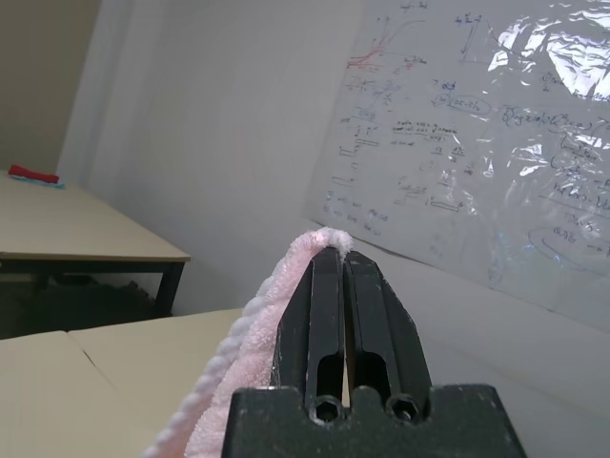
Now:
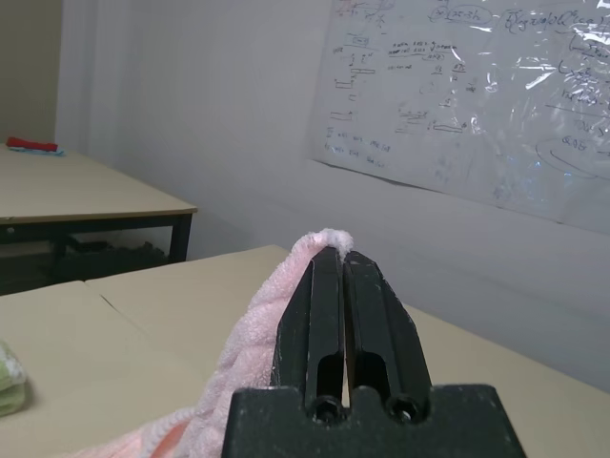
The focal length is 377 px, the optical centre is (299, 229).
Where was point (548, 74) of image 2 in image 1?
[541, 167]
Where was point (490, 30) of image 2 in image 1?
[488, 120]
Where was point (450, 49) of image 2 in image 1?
[450, 132]
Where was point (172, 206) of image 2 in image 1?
[165, 253]
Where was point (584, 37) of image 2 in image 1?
[575, 138]
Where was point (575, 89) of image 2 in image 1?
[565, 183]
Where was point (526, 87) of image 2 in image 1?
[520, 176]
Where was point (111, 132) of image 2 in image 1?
[113, 168]
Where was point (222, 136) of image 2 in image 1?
[223, 187]
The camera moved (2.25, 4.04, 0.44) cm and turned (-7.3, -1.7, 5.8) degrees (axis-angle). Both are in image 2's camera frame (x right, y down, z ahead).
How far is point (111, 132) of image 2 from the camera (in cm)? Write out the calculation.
Match in image 1: (113, 168)
Lens distortion: small
Corrected for the turn = (113, 168) rotated by (7.3, 1.7, -5.8) degrees = (114, 138)
Disparity in y = 138 - 132 = 6 px, too small to triangulate
Estimated depth ≈ 240.1 cm
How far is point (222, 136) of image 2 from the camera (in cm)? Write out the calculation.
Match in image 1: (223, 187)
Lens distortion: small
Corrected for the turn = (223, 187) rotated by (7.3, 1.7, -5.8) degrees = (227, 145)
Disparity in y = 145 - 136 = 9 px, too small to triangulate
Estimated depth ≈ 184.2 cm
